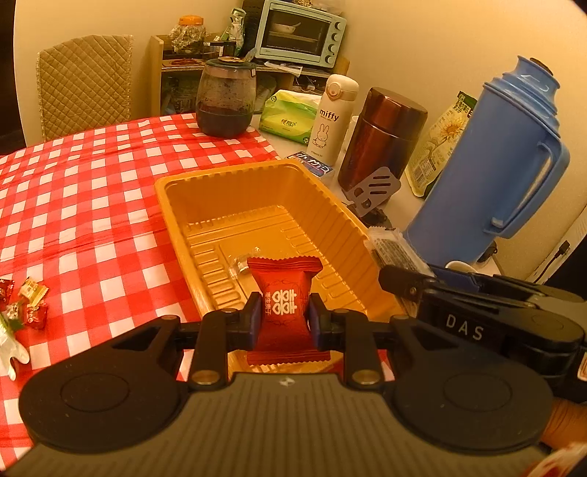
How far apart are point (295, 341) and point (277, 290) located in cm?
2.9

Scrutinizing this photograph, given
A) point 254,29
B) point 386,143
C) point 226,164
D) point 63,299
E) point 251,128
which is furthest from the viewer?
point 254,29

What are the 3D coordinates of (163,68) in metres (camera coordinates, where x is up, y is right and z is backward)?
(0.596, -0.447, -0.798)

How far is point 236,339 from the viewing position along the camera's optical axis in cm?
9.3

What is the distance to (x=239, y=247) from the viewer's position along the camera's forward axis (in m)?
0.35

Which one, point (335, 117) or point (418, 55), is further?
point (418, 55)

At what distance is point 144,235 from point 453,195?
408mm

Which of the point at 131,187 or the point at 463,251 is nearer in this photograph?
the point at 463,251

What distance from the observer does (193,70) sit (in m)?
1.16

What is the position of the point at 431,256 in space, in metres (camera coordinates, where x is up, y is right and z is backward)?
(-0.036, 0.211, -0.356)

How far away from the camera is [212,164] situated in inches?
18.38

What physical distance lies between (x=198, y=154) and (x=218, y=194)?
0.17 meters

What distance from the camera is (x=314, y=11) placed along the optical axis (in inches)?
37.28

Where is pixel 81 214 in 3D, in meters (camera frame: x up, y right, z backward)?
(0.026, -0.299, -0.319)

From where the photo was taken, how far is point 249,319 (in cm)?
10.2

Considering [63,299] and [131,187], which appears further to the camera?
[131,187]

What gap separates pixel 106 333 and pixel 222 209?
221 millimetres

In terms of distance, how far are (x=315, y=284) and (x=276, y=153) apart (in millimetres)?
298

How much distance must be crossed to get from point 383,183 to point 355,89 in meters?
0.20

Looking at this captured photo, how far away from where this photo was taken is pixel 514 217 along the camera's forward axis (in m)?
0.24

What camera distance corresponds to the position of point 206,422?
0.04 meters

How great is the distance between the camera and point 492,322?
8.3 centimetres

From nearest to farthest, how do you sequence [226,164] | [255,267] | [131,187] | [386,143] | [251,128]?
[255,267]
[131,187]
[386,143]
[226,164]
[251,128]
